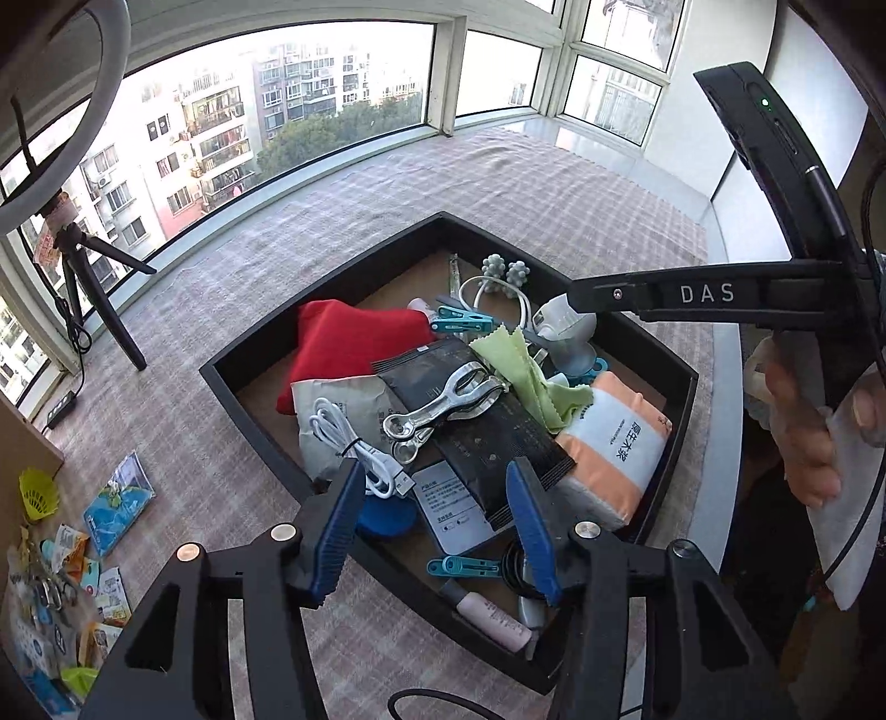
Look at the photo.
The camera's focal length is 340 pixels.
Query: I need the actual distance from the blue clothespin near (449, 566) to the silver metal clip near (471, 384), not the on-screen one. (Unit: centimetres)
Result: ~11.9 cm
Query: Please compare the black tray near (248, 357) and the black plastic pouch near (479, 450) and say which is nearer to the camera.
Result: The black plastic pouch
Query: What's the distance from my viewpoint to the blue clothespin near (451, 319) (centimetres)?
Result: ~29.2 cm
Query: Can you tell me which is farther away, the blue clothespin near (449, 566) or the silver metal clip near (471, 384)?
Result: The silver metal clip
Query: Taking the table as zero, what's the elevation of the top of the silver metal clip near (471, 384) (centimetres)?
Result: ~7.4 cm
